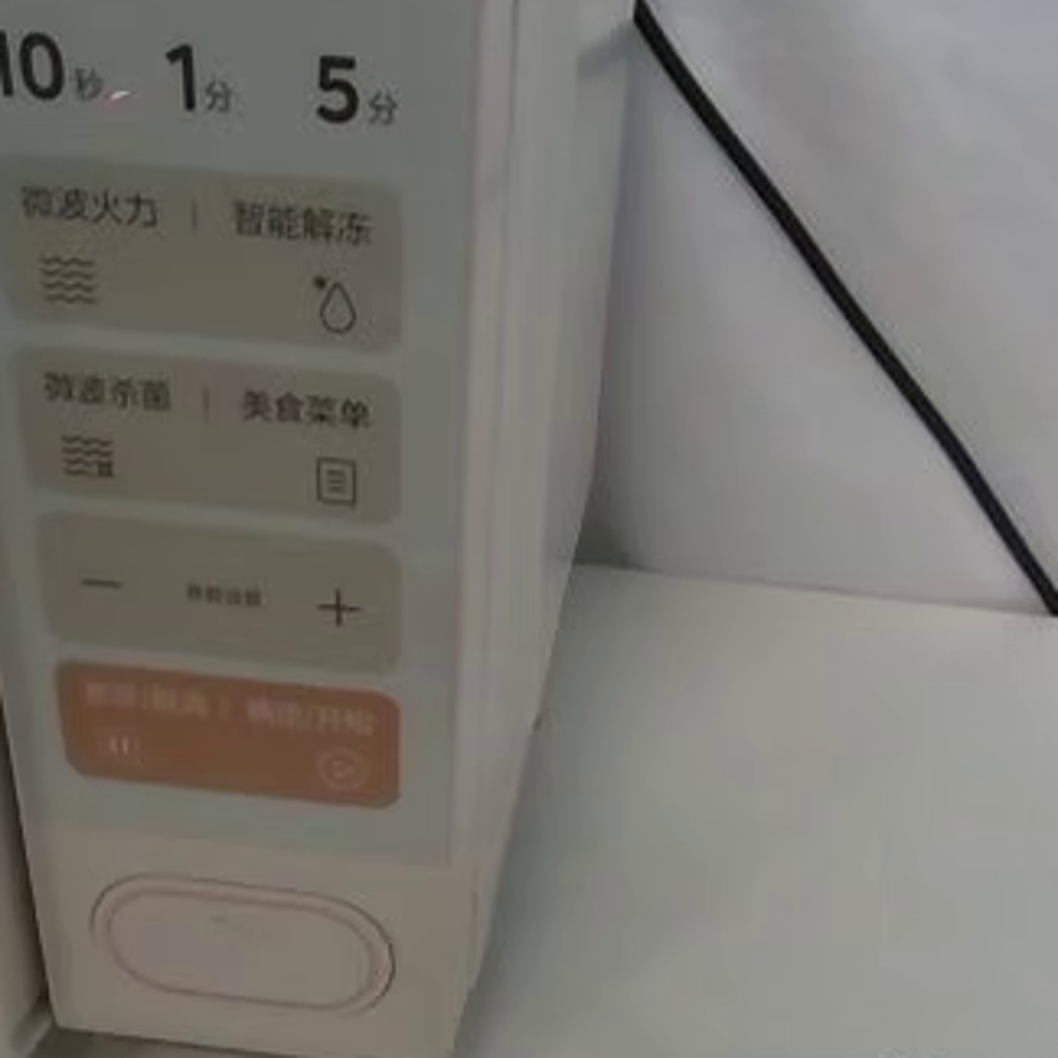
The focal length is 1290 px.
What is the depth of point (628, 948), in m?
0.316
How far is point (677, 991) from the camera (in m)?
0.305
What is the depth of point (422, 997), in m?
0.245
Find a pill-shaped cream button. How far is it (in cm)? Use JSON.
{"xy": [240, 945], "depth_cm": 24.1}
